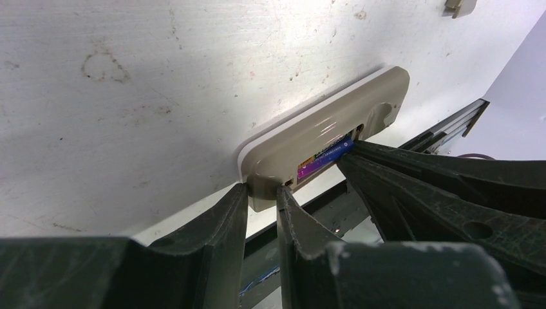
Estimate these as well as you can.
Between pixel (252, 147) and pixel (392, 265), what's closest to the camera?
pixel (392, 265)
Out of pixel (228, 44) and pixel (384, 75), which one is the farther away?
pixel (384, 75)
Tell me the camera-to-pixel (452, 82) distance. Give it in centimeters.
33.6 centimeters
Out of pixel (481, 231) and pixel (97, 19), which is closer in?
pixel (97, 19)
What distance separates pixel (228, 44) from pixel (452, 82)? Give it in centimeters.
33.7 centimeters
